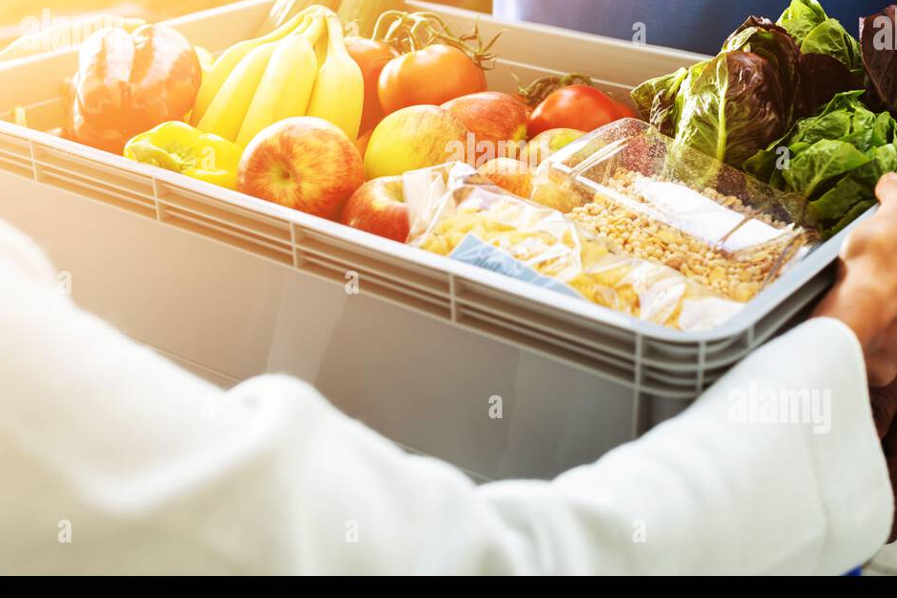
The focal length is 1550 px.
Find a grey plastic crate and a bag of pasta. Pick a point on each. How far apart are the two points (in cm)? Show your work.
Grey plastic crate: pixel (371, 287), depth ≈ 87.4 cm
Bag of pasta: pixel (549, 251), depth ≈ 87.0 cm
Difference in the image plane ≈ 10.2 cm
Depth difference = 87.4 - 87.0 = 0.4 cm
Straight-line distance = sqrt(difference in the image plane^2 + depth difference^2) = sqrt(10.2^2 + 0.4^2) = 10.2 cm
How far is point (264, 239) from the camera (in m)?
0.916
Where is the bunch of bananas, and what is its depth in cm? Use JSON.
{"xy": [283, 80], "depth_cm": 106.5}
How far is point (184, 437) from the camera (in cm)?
68.0
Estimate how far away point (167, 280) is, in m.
0.973
